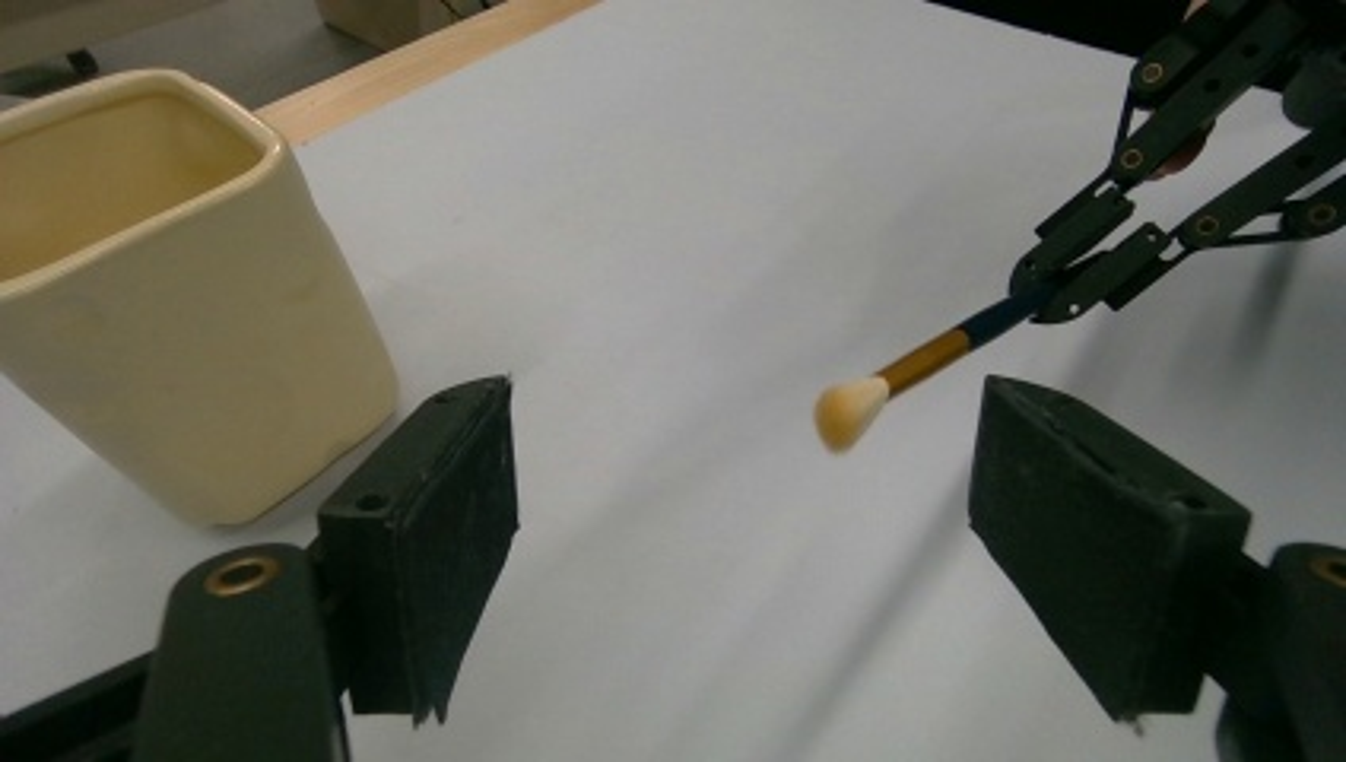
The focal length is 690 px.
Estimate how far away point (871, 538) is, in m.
0.226
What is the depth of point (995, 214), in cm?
33.6
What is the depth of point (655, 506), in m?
0.234
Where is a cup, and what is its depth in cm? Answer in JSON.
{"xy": [195, 344], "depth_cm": 17.7}
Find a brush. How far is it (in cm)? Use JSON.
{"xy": [849, 407], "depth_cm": 13.1}
